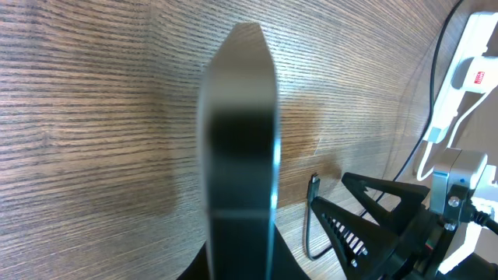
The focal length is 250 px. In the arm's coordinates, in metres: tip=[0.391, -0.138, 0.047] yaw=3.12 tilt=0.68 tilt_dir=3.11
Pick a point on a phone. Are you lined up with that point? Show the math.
Phone: at (239, 148)
Spot straight below the gripper: (178, 162)
Offset right in the image ≈ -0.019 m, ignoring height (the point only appears right of the landing spot because of the viewpoint)
Offset up in the image ≈ 0.050 m
Image right, in the arm's axes = (cos(yaw), sin(yaw)) = (cos(3.12), sin(3.12)) = (-1.000, 0.022)
Image up, in the arm's axes = (-sin(yaw), cos(yaw)) = (-0.022, -1.000)
Move = offset right · image right + offset up · image up = -0.019 · (-1.000, 0.022) + 0.050 · (-0.022, -1.000) = (0.018, -0.050) m
Goal = tip + move = (0.391, -0.138) + (0.018, -0.050) = (0.409, -0.188) m
Distance to move = √(0.018² + (-0.050)²) = 0.053 m
Lined up (within 0.02 m)? 0.053 ≥ 0.02, so no
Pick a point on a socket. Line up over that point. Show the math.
Socket: at (475, 70)
Spot straight below the gripper: (178, 162)
Offset right in the image ≈ 0.433 m
Offset up in the image ≈ 0.006 m
Image right, in the arm's axes = (cos(yaw), sin(yaw)) = (cos(3.12), sin(3.12)) = (-1.000, 0.022)
Image up, in the arm's axes = (-sin(yaw), cos(yaw)) = (-0.022, -1.000)
Move = offset right · image right + offset up · image up = 0.433 · (-1.000, 0.022) + 0.006 · (-0.022, -1.000) = (-0.433, 0.004) m
Goal = tip + move = (0.391, -0.138) + (-0.433, 0.004) = (-0.042, -0.134) m
Distance to move = √((-0.433)² + 0.004²) = 0.433 m
Lined up before moving (within 0.02 m)? 0.433 ≥ 0.02, so no
